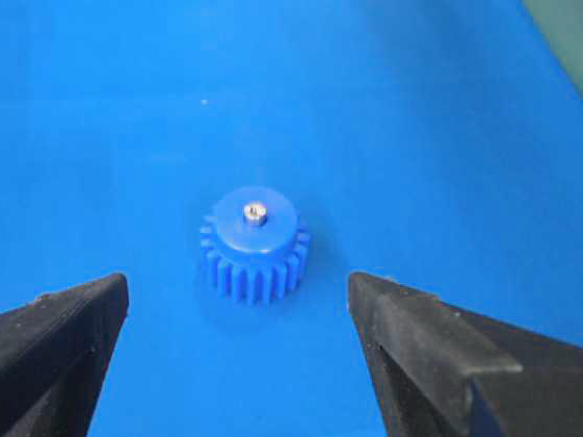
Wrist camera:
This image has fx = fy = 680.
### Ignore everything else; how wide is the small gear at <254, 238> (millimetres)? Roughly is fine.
64

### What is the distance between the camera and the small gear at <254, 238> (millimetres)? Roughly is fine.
379

